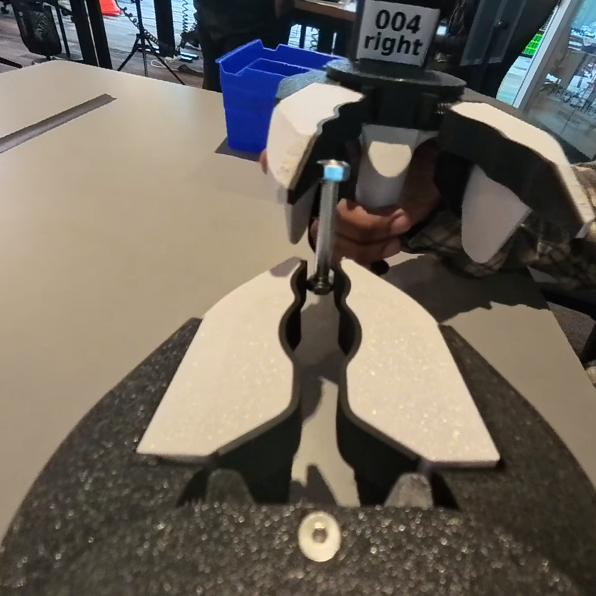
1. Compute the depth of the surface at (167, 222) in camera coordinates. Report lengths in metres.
0.350
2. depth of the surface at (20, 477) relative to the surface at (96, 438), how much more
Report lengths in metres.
0.114
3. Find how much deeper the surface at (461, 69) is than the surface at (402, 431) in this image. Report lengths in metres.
1.473
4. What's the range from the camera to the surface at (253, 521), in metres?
0.052
